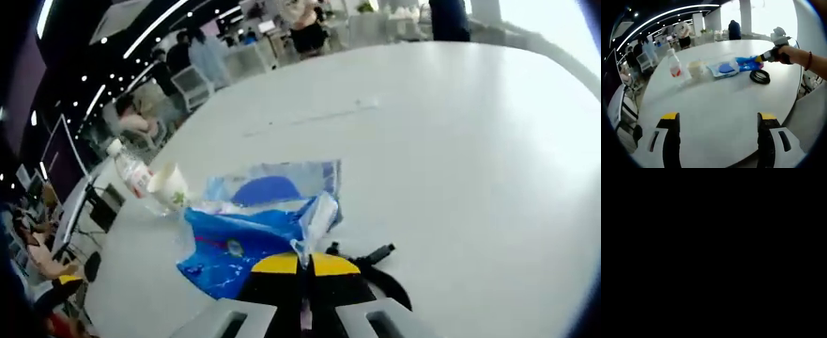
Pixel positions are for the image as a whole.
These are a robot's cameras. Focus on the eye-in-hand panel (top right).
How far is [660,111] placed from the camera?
214 millimetres

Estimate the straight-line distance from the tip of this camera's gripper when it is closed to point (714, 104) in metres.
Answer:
0.12

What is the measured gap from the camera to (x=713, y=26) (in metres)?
4.07

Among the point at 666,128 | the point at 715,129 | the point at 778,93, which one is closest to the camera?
the point at 666,128

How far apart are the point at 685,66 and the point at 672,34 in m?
3.06

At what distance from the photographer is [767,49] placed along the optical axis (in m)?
0.74

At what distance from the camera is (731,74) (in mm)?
350

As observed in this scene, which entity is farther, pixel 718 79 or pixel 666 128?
pixel 718 79

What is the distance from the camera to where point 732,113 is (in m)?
0.21

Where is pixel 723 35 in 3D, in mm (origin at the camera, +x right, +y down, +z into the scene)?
(245, -1933, 2602)

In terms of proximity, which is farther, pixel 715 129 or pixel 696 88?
pixel 696 88

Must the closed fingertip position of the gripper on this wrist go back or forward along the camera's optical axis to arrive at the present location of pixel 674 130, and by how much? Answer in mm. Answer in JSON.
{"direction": "back", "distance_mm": 63}

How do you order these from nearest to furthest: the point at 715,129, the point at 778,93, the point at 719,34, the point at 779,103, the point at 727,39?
the point at 715,129, the point at 779,103, the point at 778,93, the point at 727,39, the point at 719,34

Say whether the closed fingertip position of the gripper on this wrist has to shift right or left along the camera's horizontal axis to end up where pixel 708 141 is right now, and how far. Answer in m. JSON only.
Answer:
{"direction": "left", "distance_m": 0.021}

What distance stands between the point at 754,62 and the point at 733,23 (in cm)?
210.7

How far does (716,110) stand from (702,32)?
3746 mm

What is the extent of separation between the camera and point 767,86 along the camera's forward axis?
280 mm

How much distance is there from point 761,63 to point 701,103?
300 mm

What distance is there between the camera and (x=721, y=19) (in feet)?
10.63

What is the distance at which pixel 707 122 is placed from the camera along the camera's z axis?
0.631 ft

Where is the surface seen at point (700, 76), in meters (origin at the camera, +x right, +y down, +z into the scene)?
(-0.080, -0.026, 0.326)

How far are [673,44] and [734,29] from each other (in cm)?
239.1

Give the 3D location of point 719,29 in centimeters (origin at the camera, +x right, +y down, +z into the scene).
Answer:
(8.9, -332.6, 379.4)

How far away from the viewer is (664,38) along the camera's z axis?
208.0 cm

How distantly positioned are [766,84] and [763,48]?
0.74 metres

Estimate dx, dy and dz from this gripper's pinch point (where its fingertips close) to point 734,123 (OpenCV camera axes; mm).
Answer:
(49, 66, 60)
